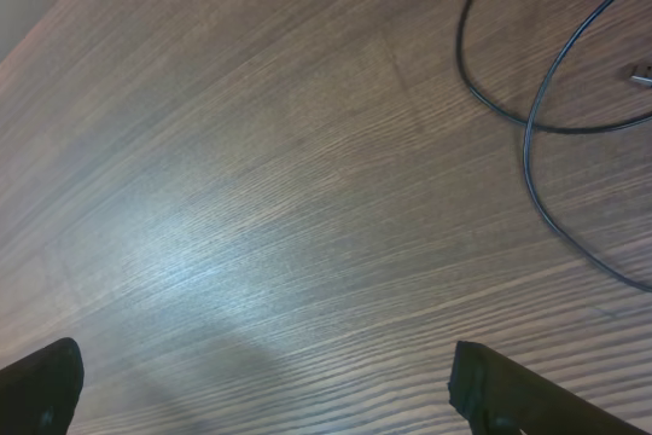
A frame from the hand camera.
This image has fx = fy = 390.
lateral correction for the small USB plug ... Right.
jaw tips to the small USB plug forward along the tool axis ... 7.8 inches.
the small USB plug offset above or below gripper aim (wrist camera) ... Up by 2.0 inches.
